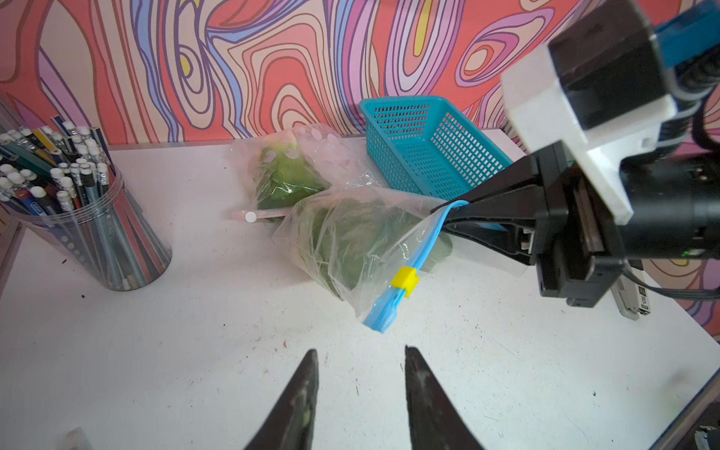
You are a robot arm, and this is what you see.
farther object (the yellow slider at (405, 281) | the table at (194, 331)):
The table
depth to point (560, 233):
0.16 m
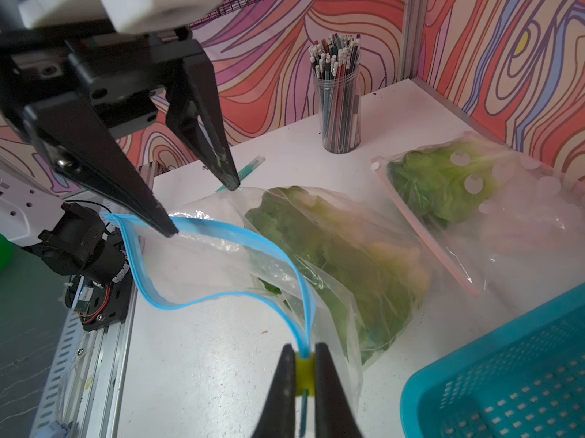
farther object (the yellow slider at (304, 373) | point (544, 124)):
Point (544, 124)
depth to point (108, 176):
0.14 m
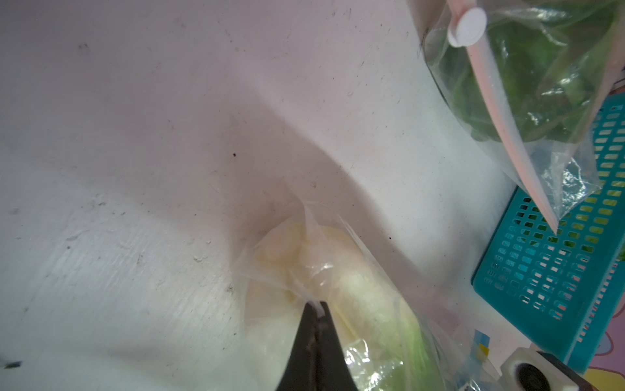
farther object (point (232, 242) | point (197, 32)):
Point (232, 242)
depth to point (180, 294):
0.12 m
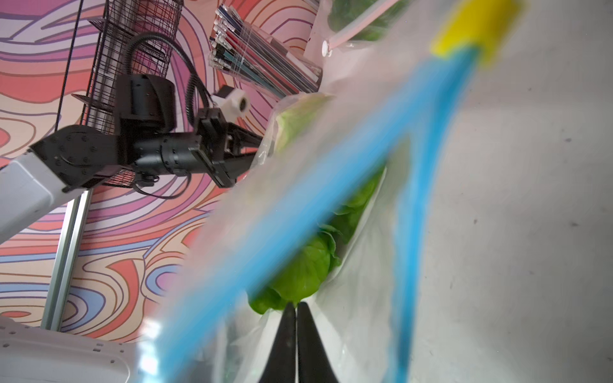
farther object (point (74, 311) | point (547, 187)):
Point (74, 311)
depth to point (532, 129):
0.11 m
